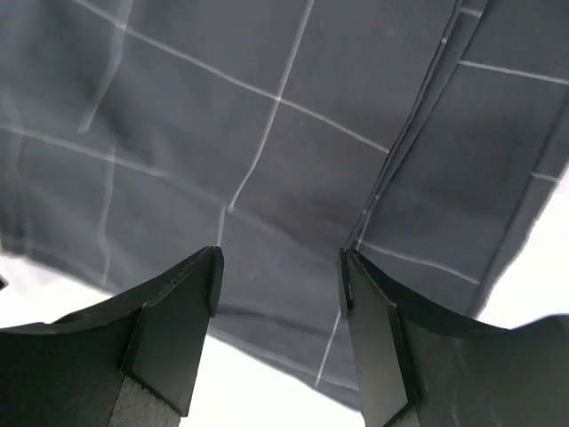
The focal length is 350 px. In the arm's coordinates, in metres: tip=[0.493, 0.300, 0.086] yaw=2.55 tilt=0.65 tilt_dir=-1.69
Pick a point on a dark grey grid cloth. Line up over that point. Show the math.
Dark grey grid cloth: at (171, 128)
Where the gripper would land: (314, 217)
Error right in the picture ≈ -0.089 m
Error up in the picture ≈ 0.047 m
Picture right, in the arm's axes = (cos(yaw), sin(yaw)) = (cos(2.55), sin(2.55)) = (-0.830, 0.558)
Picture up, in the arm's axes = (-sin(yaw), cos(yaw)) = (-0.558, -0.830)
Move = error right × picture right + error up × picture up = -0.089 × (-0.830, 0.558) + 0.047 × (-0.558, -0.830) = (0.048, -0.089) m
Target = tip + move = (0.493, 0.300) + (0.048, -0.089) = (0.541, 0.211) m
Distance to move = √(0.048² + (-0.089)²) = 0.101 m
Lined up before moving (within 0.02 m)? 0.101 ≥ 0.02, so no
